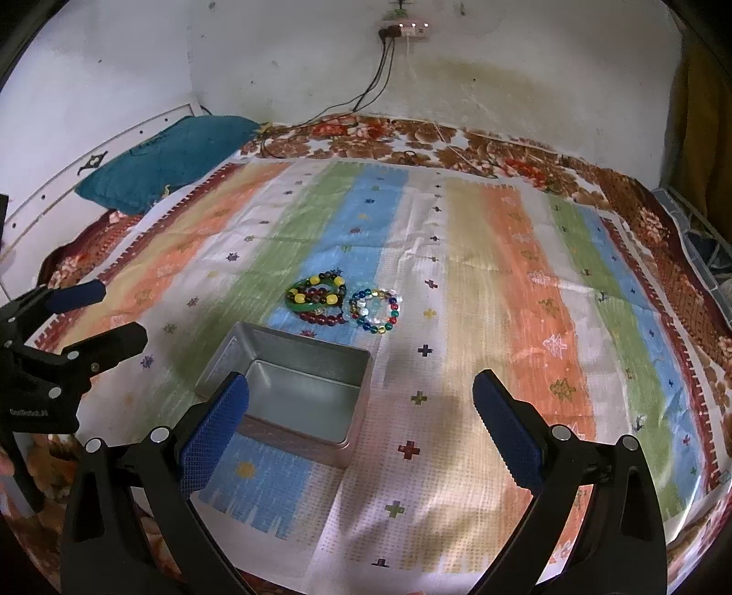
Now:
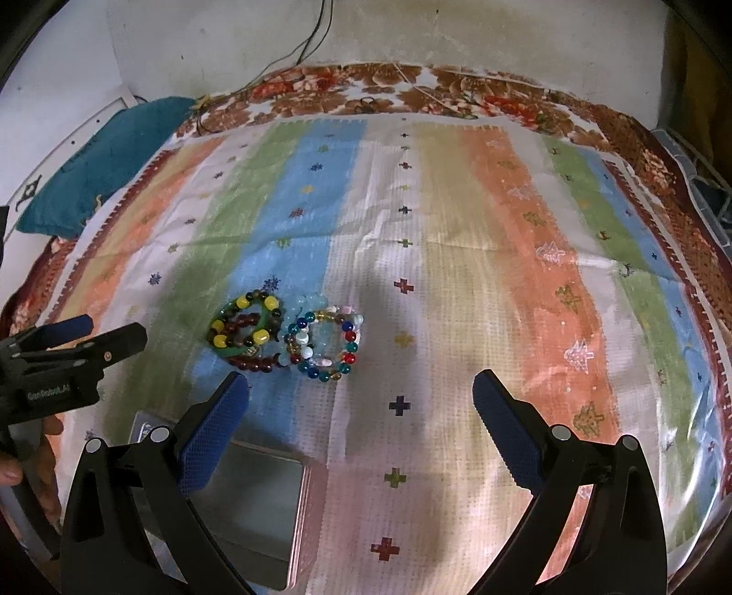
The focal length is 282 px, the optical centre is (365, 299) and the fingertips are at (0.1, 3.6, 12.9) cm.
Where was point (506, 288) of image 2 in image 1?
[501, 296]
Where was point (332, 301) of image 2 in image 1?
[382, 286]
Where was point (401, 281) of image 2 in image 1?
[429, 281]
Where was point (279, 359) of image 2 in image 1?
[342, 316]
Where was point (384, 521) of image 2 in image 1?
[409, 429]
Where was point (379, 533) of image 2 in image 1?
[404, 438]
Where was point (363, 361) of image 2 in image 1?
[401, 324]
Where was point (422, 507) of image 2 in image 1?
[438, 420]
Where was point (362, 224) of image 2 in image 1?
[404, 243]
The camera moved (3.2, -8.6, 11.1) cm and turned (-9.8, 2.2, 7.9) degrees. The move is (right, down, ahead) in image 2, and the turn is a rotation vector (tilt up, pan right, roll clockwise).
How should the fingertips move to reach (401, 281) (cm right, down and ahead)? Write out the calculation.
In image 1: (429, 281)
Lens distortion: small
Without the rotation = (429, 281) rotated by (9.8, -2.2, -7.9) degrees = (413, 224)
Parallax in y = 224 − 281 = -57 px
Pixels from centre = 224 − 299 = -75 px
Depth = (focal length × move down − pixels from centre × move ahead) / parallax = (282 × (-8.6) − (-75) × 11.1) / (-57) = (-2425.2 − (-832.5)) / (-57) = -1592.7 / (-57) = 27.9 cm
Right of the camera = (x − centre x) × depth / focal length = (401 − 365) × 27.9 / 282 = 3.6 cm
Down from the camera = (y − centre y) × depth / focal length = (281 − 299) × 27.9 / 282 = -1.8 cm
From the fingertips = (right, down, depth) − fingertips = (3.6, -1.8, 27.9) − (0.1, 3.6, 12.9) = (3.5, -5.4, 15.0) cm
Would the fingertips close on that exact spot? no
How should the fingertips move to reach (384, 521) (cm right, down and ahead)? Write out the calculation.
In image 1: (409, 429)
Lens distortion: too large to triangulate
Depth by eye ≈ 15.6 cm
Right of the camera ≈ 1.4 cm
Down from the camera ≈ 15.9 cm
From the fingertips = (right, down, depth) − fingertips = (1.4, 15.9, 15.6) − (0.1, 3.6, 12.9) = (1.3, 12.3, 2.7) cm
Would the fingertips close on that exact spot? no
